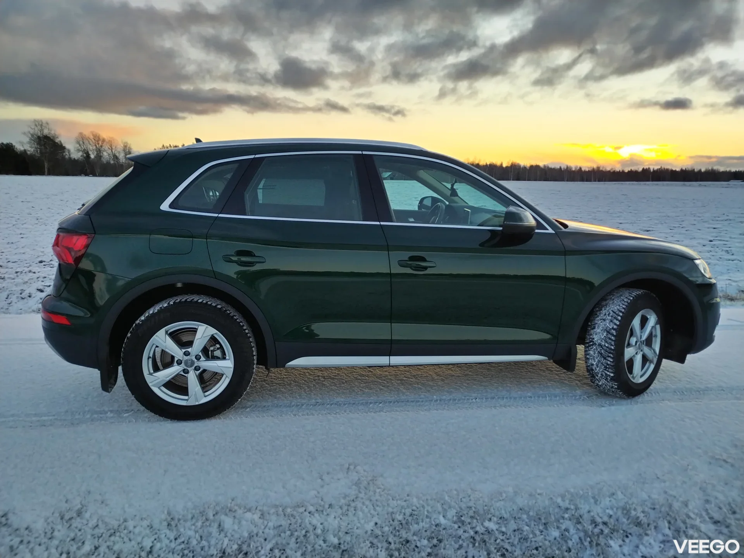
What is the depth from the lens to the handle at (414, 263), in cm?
327.1
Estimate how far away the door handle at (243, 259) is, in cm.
309.7
